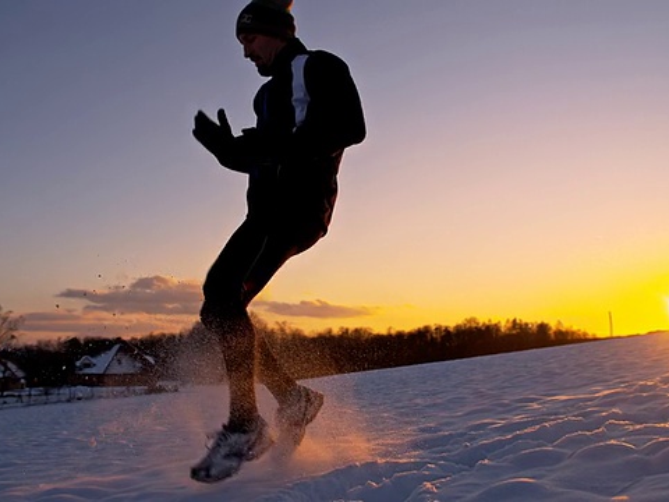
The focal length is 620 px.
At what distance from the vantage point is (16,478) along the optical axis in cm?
388

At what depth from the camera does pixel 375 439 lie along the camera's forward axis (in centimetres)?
385

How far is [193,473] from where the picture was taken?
2821mm

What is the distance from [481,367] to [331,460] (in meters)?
7.67

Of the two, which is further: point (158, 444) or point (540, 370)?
point (540, 370)

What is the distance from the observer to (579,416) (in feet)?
11.3

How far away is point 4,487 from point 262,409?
12.1 feet

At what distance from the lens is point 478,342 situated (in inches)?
2655

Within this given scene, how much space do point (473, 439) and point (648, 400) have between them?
1.20 metres

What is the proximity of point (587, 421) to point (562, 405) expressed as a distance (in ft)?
3.42

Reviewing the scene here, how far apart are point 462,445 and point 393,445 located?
0.47 meters

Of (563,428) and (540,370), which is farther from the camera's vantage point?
(540,370)

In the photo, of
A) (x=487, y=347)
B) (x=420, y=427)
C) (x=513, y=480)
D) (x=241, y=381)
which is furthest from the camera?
(x=487, y=347)

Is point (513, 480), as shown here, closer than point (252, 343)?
Yes

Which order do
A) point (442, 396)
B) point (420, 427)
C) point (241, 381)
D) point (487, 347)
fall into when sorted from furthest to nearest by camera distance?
1. point (487, 347)
2. point (442, 396)
3. point (420, 427)
4. point (241, 381)

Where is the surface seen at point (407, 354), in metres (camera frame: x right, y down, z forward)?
(5.96, 8.45, 50.54)

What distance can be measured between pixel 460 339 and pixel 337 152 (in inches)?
2646

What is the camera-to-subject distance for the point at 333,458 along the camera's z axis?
3168mm

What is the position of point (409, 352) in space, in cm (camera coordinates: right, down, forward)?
(628, 850, 5225)

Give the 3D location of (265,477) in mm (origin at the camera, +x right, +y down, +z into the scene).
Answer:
(-320, 1051, 2892)

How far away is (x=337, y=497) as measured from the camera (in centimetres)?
246

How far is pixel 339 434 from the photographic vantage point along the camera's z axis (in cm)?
413

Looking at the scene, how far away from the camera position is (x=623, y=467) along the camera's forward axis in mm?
2234
